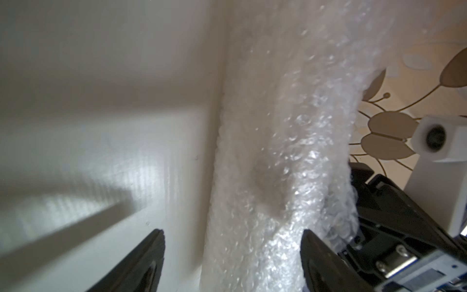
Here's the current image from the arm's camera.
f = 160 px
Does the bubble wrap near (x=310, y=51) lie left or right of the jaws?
Right, no doubt.
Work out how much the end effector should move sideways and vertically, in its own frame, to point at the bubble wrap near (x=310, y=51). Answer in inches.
The gripper should go 1.5 inches right and 3.6 inches up.
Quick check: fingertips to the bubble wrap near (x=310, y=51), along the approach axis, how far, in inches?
I'd say 1.1 inches.
